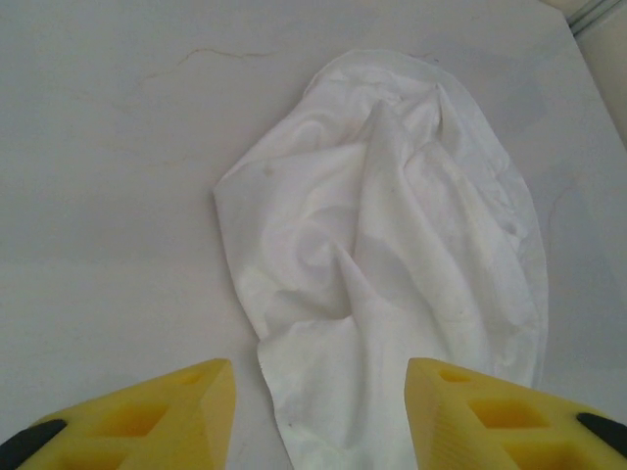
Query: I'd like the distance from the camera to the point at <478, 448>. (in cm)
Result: 5.6
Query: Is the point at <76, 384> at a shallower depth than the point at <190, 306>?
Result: yep
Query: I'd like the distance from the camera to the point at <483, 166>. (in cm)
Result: 42.3
